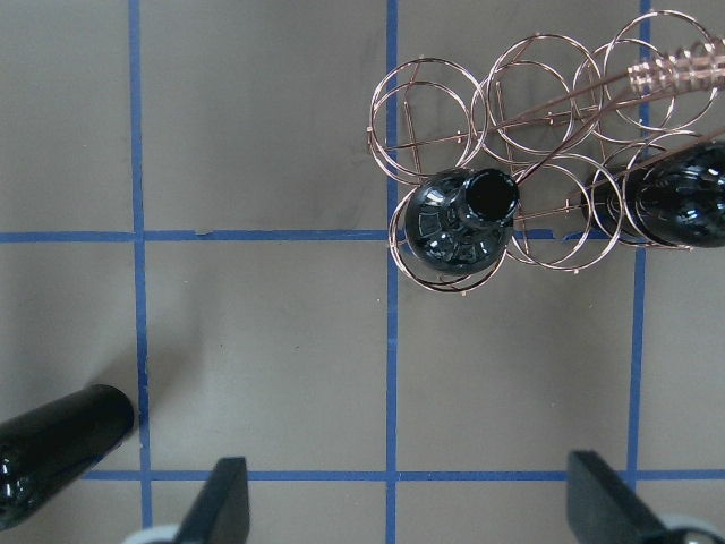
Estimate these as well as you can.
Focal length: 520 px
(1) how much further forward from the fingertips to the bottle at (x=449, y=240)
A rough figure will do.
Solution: 0.17 m
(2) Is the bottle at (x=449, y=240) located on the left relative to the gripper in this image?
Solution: no
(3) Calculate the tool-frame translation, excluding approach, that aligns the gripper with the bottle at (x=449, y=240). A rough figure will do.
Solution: 0.04 m to the right; 0.06 m up
